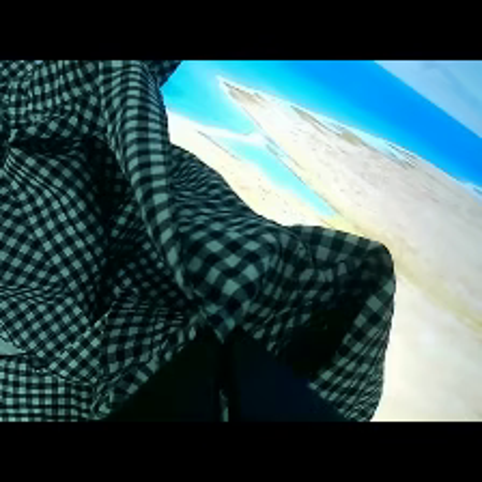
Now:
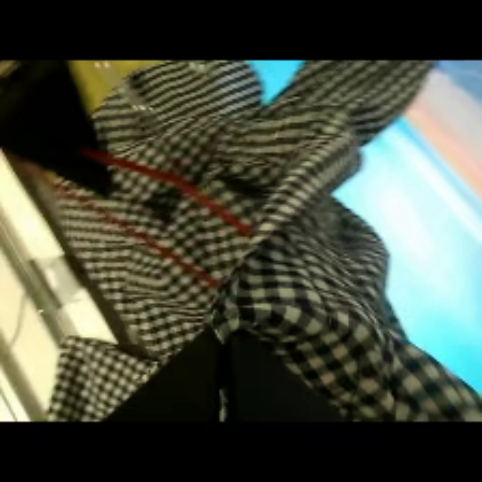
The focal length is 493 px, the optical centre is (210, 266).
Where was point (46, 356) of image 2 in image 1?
out of view
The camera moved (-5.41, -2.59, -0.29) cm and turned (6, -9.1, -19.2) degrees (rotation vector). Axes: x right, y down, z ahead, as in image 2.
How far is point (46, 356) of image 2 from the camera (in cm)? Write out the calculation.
Same point in image 1: out of view, so can't triangulate
Depth ≈ 43.5 cm
